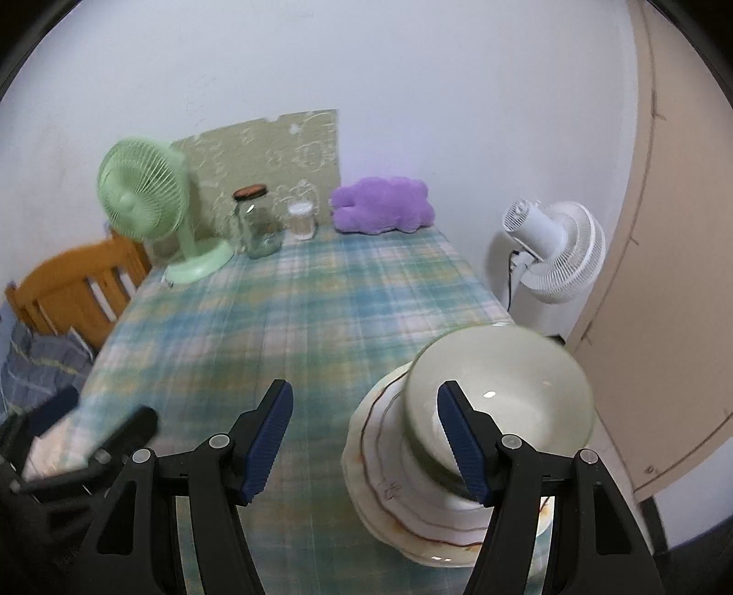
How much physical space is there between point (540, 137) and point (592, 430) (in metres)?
0.804

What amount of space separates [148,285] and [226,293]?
0.249 metres

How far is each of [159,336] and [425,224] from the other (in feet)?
1.925

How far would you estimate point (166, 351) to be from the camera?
0.357m

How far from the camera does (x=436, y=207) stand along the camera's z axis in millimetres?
684

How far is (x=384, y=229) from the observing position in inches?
23.46

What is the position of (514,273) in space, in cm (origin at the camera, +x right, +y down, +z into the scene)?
(39.0, -10.4, 65.5)

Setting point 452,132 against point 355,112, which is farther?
point 452,132

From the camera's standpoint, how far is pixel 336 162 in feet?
1.882

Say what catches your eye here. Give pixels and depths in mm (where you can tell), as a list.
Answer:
- beige door (664, 274)
- white fan (555, 251): 567 mm

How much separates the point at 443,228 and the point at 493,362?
23.91 inches

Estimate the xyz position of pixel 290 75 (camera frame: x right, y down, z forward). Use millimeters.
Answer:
(-154, -499, 420)

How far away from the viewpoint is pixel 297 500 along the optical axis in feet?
0.702

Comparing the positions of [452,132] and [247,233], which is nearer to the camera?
[247,233]

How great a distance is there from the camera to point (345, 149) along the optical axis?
1.830 ft

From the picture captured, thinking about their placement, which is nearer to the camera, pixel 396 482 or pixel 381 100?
pixel 396 482

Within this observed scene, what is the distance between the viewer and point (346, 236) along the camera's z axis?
600 mm

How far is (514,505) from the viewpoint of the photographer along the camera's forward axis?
0.158 feet
